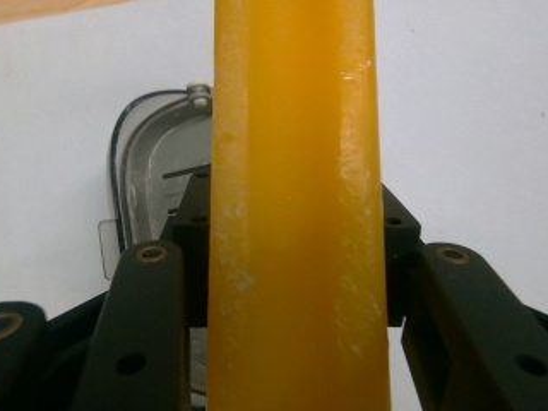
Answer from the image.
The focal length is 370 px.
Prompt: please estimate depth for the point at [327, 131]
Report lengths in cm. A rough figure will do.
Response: 8 cm.

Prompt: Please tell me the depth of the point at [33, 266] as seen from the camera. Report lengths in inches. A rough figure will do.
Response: 7 in.

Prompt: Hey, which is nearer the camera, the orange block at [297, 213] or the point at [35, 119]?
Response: The orange block at [297, 213].

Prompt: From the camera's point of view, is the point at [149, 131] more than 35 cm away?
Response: No.

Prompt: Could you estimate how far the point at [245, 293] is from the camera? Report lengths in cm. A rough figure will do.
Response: 7 cm.

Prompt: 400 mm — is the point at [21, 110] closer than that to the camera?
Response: Yes.

